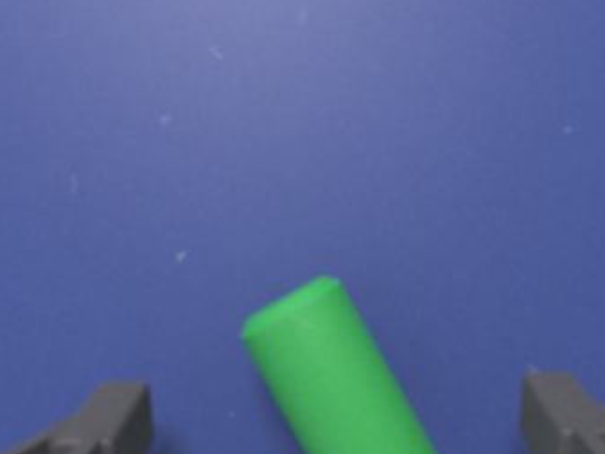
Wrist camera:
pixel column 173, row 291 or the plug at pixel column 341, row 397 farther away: pixel column 173, row 291
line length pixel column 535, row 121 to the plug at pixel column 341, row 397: 8.0 cm
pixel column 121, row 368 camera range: 14.3 cm
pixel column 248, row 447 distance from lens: 14.1 cm
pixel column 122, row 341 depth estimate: 14.3 cm
